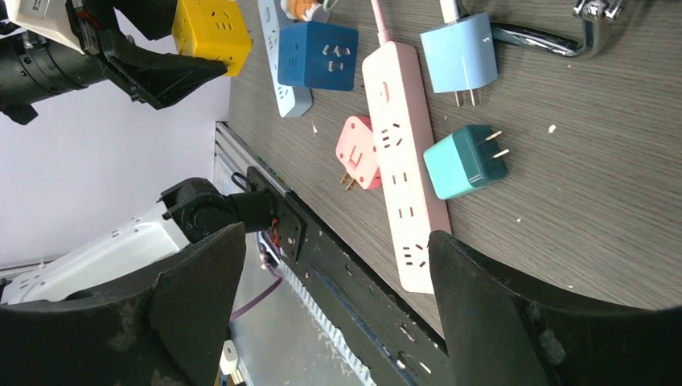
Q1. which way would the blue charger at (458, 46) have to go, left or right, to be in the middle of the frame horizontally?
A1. left

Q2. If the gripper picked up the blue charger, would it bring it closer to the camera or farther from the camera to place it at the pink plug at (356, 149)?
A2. farther

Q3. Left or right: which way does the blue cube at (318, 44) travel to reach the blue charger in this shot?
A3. right

